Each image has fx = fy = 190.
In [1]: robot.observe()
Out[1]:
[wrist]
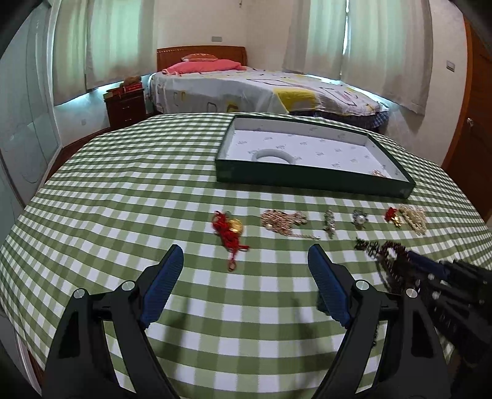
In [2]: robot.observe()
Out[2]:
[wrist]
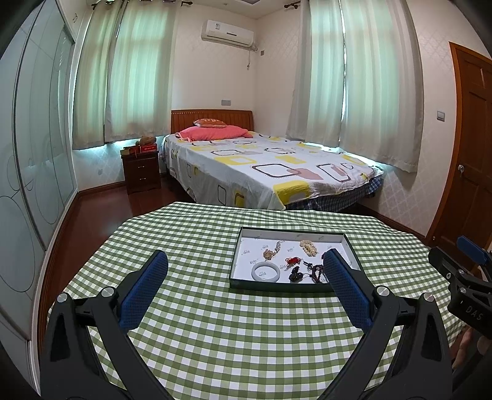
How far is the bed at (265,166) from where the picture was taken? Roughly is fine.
1.08 m

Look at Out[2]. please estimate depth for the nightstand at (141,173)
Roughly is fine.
1.98 m

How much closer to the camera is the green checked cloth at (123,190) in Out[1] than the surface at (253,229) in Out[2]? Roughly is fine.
0.33 m

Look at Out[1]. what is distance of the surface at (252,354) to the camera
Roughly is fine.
0.10 m

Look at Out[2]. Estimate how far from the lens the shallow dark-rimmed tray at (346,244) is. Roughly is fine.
0.51 m

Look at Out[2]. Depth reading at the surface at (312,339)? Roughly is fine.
0.27 m

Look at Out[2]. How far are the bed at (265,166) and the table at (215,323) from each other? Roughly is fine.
0.89 m

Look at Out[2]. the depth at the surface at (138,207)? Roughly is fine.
1.74 m

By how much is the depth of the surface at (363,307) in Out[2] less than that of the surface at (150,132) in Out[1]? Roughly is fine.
0.35 m

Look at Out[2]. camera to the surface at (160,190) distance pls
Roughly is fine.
2.12 m

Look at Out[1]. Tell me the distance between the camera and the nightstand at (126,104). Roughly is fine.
1.55 m

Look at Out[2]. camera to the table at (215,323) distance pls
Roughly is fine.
0.30 m

